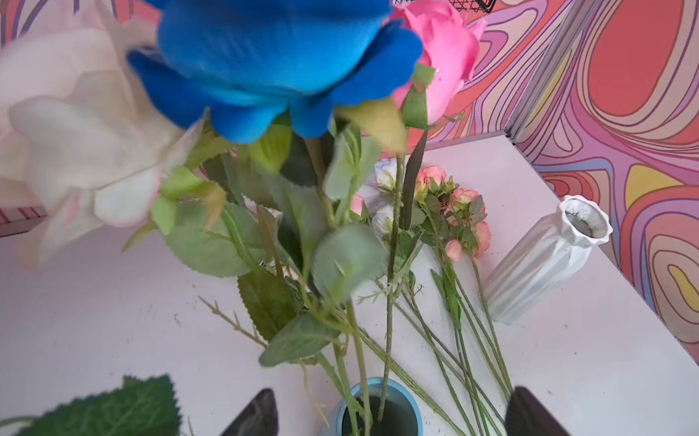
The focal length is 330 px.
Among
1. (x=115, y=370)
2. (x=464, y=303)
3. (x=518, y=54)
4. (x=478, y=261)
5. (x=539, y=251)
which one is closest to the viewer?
(x=539, y=251)

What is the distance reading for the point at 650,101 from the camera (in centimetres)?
57.3

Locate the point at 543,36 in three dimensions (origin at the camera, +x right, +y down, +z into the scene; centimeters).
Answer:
(43.3, -37.8, 69.5)

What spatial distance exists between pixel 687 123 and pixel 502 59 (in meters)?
0.363

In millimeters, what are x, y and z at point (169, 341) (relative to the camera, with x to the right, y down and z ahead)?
(-242, 160, 495)

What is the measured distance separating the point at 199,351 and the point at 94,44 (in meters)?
0.464

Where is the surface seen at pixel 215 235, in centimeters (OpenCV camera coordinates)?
(-5.7, 0.7, 15.4)

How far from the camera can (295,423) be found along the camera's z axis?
1.467 ft

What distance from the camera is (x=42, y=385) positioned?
45.7 cm

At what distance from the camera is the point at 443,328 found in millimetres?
533

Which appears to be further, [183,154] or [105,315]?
[105,315]

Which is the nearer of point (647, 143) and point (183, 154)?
point (183, 154)

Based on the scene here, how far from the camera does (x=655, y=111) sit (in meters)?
0.567

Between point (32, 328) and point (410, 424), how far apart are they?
1.674ft

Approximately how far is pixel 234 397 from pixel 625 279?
740 mm

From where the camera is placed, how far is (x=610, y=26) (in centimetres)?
61.5

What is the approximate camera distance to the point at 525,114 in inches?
33.13

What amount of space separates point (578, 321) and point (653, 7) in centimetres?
55.4

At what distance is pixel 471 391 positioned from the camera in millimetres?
479

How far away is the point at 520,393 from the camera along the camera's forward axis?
0.085 meters

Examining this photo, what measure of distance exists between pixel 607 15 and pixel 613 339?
1.959 feet

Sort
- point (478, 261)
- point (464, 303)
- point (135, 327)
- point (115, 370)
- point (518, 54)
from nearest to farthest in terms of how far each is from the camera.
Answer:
point (115, 370), point (135, 327), point (464, 303), point (478, 261), point (518, 54)

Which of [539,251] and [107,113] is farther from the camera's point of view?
[539,251]
